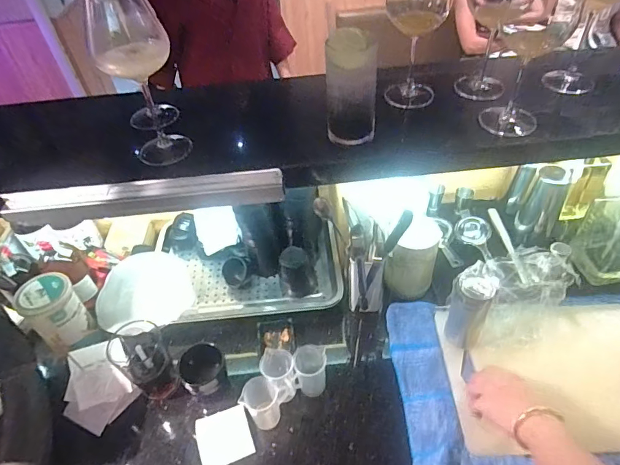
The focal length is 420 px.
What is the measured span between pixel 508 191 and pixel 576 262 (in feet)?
0.677

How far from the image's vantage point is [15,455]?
0.630 metres

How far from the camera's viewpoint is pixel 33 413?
2.207 feet

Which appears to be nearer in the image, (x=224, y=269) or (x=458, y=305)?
(x=458, y=305)

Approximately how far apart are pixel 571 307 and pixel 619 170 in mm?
374

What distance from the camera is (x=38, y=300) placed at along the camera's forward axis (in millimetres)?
692

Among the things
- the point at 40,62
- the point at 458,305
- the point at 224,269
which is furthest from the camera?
the point at 40,62

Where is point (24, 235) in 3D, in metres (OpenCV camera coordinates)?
(-0.621, 0.007, 0.919)

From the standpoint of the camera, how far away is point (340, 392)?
0.706 meters

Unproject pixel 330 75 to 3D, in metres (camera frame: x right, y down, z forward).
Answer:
(0.028, -0.213, 0.573)

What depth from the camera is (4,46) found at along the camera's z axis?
2.020 meters

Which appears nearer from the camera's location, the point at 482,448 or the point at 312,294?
the point at 482,448

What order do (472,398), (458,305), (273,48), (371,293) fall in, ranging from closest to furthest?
(472,398)
(458,305)
(371,293)
(273,48)

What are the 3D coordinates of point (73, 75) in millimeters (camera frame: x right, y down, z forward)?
(-1239, -826, 2214)

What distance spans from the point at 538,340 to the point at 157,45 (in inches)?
29.25

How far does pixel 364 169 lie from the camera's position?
681 mm

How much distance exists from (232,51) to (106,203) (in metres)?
0.984

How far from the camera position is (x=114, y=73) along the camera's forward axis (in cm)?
54.5

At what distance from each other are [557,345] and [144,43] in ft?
2.588

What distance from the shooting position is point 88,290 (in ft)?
2.740

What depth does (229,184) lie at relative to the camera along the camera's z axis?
0.619 m

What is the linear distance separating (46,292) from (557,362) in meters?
0.861

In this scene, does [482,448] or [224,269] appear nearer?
[482,448]
